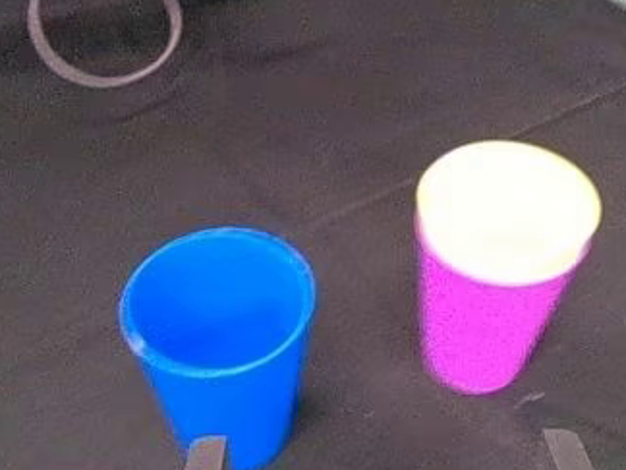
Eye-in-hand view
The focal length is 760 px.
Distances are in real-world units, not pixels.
The straight-line distance between the spot at (261, 126) and the spot at (207, 33) is 5 inches.
The real-world distance between the spot at (199, 128) and the spot at (474, 380) is approximately 9 inches.
The distance separating the spot at (528, 455) and the spot at (221, 381) is roughly 6 inches.
